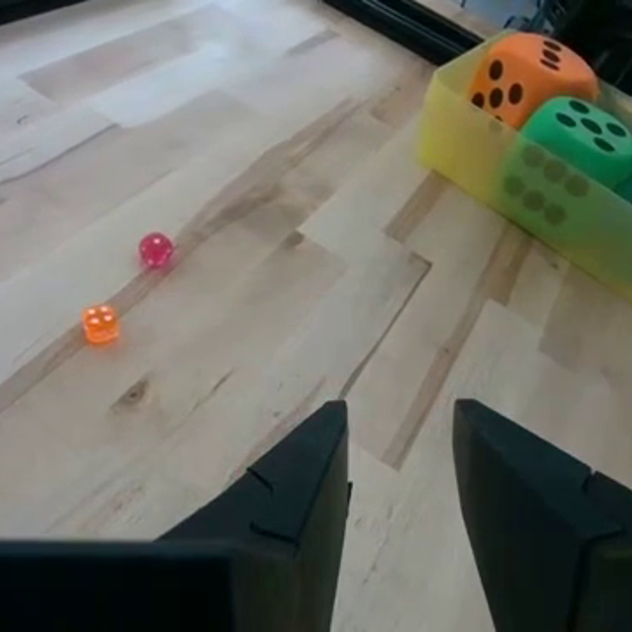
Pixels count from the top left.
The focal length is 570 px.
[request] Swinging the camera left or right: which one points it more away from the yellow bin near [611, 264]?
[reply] left
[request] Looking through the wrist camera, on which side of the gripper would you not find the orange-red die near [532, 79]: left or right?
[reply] left
